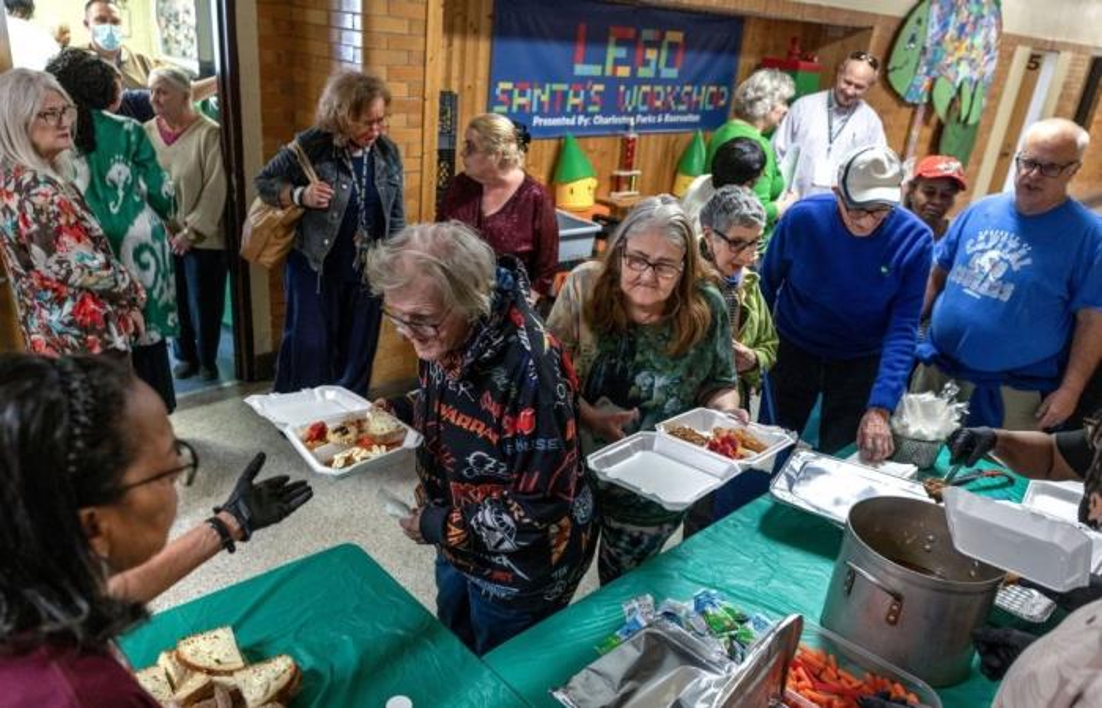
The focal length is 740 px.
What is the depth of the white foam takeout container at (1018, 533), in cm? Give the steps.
Endpoints: (945, 518), (1093, 564)
Real size: about 28.5 cm
Size in the image = sqrt((1093 - 945)^2 + (564 - 518)^2) = 155 px
Depth = focal length * real size / size in the image = 740 * 28.5 / 155 = 136.1 cm
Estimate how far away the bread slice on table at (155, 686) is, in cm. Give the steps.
Endpoints: (152, 664), (168, 707)
Real size: about 7.8 cm
Size in the image = sqrt((168 - 152)^2 + (707 - 664)^2) = 46 px
Depth = focal length * real size / size in the image = 740 * 7.8 / 46 = 125.5 cm
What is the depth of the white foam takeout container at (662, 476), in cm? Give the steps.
Endpoints: (586, 458), (738, 472)
Real size: about 37.9 cm
Size in the image = sqrt((738 - 586)^2 + (472 - 458)^2) = 153 px
Depth = focal length * real size / size in the image = 740 * 37.9 / 153 = 183.3 cm
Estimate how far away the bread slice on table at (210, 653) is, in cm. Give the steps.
Endpoints: (174, 651), (241, 651)
Real size: about 11.8 cm
Size in the image = 241 - 174 = 67 px
Depth = focal length * real size / size in the image = 740 * 11.8 / 67 = 130.3 cm
